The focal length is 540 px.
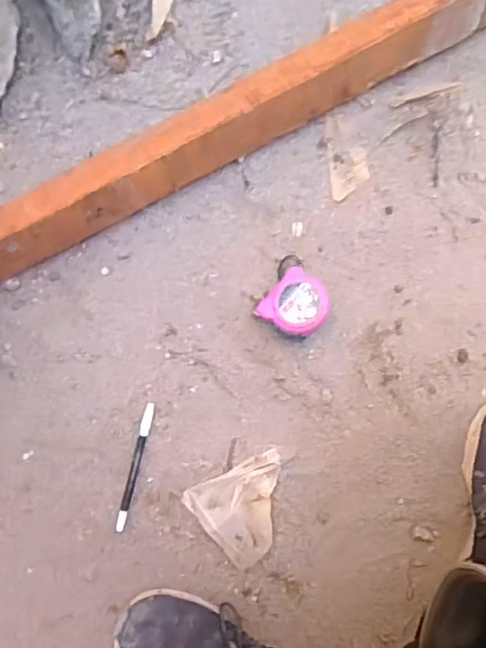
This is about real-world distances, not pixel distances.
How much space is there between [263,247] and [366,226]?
12.0 cm

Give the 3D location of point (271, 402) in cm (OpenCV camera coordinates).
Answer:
(3.2, 9.0, 60.9)

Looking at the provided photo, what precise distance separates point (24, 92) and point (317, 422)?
0.472 metres

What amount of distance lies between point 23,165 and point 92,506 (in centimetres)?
37.7

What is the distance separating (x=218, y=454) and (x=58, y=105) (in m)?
0.411

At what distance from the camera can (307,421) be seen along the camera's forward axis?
0.611 meters

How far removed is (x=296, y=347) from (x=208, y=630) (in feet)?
1.084

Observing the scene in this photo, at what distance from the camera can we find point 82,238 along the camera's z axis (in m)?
0.593

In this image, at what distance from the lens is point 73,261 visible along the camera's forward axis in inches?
23.92

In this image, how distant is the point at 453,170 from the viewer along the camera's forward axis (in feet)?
2.186

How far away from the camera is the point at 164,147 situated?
0.568 meters

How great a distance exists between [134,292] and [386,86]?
36.6 cm

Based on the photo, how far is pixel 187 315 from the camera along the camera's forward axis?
0.616 metres

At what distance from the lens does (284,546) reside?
0.593m

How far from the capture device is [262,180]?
25.29 inches

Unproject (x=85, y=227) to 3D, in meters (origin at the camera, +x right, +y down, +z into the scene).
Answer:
(-0.163, -0.095, 0.584)

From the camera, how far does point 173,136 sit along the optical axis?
57.2 centimetres

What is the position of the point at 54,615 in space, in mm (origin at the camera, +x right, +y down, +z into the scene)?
(-213, 327, 559)
